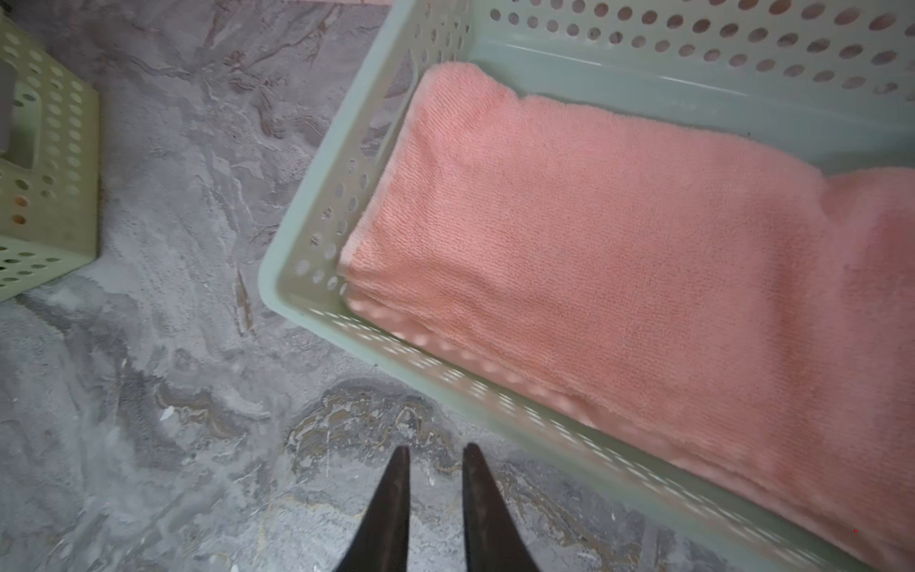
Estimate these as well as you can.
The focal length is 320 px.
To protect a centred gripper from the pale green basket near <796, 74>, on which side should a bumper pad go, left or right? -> right
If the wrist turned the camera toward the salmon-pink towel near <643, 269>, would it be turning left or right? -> right
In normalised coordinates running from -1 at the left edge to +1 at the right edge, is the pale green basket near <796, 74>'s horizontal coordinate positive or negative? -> positive
